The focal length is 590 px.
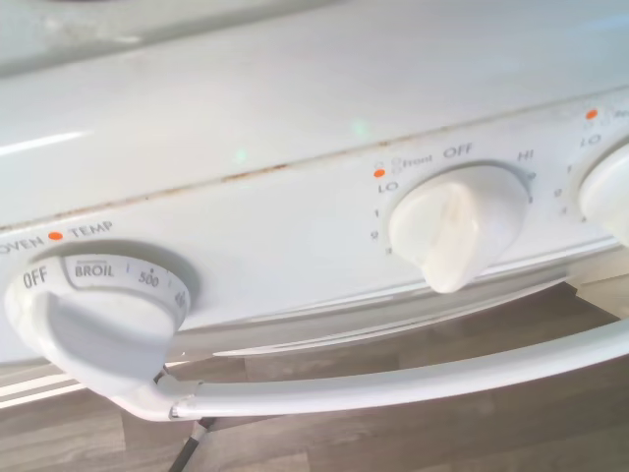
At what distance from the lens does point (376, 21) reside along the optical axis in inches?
6.36

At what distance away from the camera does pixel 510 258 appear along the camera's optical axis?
0.255 meters

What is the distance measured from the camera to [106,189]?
0.574 feet

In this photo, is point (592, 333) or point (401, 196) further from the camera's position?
point (592, 333)

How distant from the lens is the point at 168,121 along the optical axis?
16.3 cm

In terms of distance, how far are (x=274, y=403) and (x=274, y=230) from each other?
11.8 cm

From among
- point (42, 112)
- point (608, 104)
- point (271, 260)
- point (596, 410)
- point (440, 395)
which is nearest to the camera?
point (42, 112)

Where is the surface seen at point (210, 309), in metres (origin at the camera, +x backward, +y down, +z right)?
(-0.240, 0.028, -0.046)

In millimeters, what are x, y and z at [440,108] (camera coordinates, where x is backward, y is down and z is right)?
(-174, -39, 35)

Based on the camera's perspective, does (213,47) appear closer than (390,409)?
Yes

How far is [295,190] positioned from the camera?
19.0 cm

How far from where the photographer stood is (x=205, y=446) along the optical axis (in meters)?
1.049

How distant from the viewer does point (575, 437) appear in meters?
1.034

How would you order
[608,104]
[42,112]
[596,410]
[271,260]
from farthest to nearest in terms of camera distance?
[596,410] → [271,260] → [608,104] → [42,112]

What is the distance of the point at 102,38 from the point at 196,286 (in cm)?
9.3

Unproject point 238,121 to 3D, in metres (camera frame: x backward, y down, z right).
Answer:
(-0.166, -0.033, -0.024)

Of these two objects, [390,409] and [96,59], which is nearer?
[96,59]

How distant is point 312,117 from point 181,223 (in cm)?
5.8

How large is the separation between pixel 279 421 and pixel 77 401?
14.52 inches

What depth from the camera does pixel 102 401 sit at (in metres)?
1.073

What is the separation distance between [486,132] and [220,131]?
8.2 cm

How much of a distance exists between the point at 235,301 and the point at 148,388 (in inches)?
3.23

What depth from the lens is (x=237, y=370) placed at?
107.3cm
